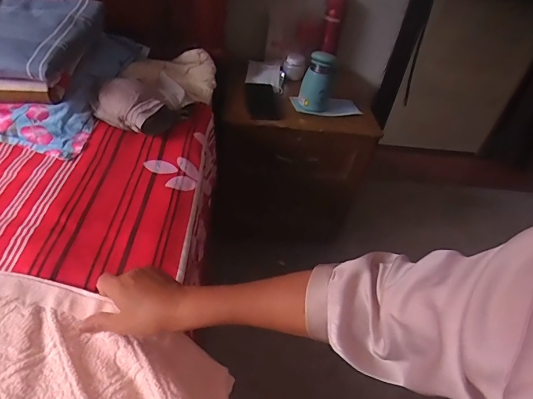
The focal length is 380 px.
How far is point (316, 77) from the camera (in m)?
0.933
